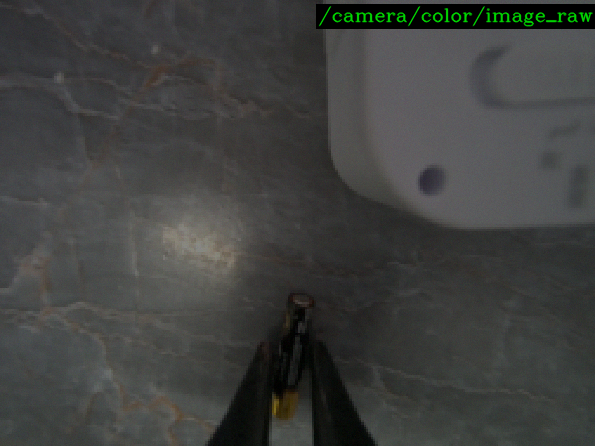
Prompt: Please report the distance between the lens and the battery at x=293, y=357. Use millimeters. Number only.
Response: 91

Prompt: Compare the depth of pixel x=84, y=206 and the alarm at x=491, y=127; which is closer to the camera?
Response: alarm at x=491, y=127

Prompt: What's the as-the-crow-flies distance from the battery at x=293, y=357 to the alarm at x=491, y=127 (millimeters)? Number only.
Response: 84

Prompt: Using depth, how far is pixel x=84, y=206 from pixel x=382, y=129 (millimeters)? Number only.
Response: 102

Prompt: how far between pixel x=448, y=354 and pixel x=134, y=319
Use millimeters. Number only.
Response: 120

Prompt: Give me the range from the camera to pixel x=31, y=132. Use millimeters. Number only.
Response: 82

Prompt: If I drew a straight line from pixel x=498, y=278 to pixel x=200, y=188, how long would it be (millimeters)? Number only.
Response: 109

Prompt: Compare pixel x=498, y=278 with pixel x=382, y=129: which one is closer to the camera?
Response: pixel x=382, y=129

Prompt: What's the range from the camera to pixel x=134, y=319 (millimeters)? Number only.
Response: 95

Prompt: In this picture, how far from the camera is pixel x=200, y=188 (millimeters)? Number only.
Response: 85

